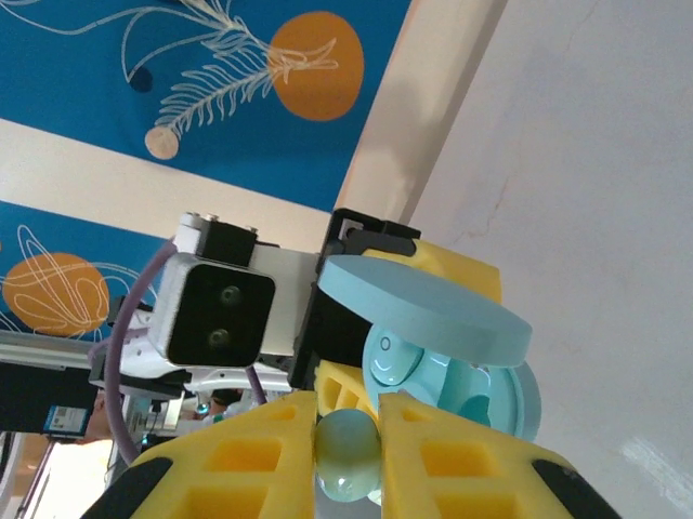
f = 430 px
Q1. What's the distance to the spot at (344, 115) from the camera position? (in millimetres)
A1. 724 millimetres.

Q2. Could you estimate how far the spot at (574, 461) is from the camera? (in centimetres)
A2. 39.5 centimetres.

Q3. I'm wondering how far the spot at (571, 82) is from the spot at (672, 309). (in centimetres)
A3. 29.7 centimetres.

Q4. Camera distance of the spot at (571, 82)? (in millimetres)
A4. 504 millimetres.

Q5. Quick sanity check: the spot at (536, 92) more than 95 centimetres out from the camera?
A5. No.

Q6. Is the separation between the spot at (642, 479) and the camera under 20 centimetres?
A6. No.

